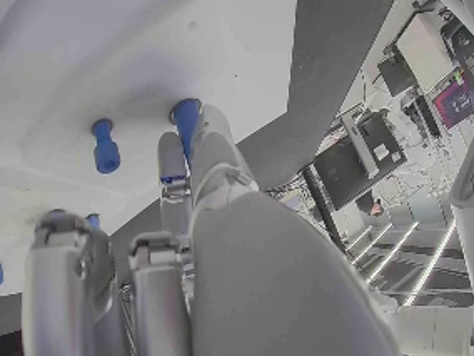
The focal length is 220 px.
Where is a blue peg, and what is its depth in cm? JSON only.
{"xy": [107, 146], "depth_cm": 9.7}
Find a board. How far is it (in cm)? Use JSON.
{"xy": [156, 67], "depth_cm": 9.5}
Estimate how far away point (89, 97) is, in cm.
8.2
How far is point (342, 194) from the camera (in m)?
1.29
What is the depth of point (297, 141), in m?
0.37
